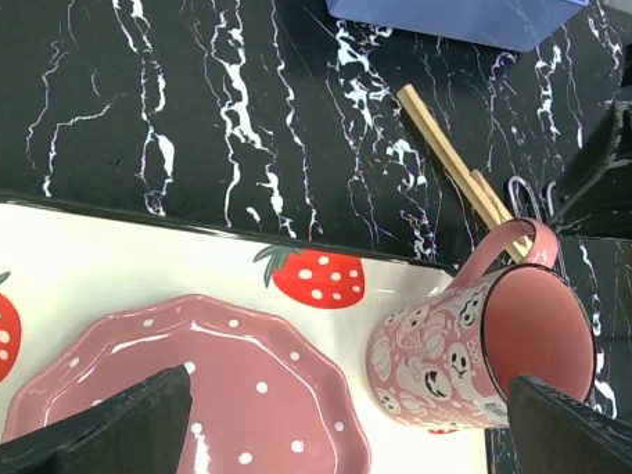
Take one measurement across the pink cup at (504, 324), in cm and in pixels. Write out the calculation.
True span ≈ 13.7 cm
Opposite edges: (367, 371), (579, 299)
Span in pixels = √((579 − 367)² + (371 − 299)²) = 224 px
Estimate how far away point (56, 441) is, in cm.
9.0
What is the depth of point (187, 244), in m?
0.319
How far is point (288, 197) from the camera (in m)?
0.369
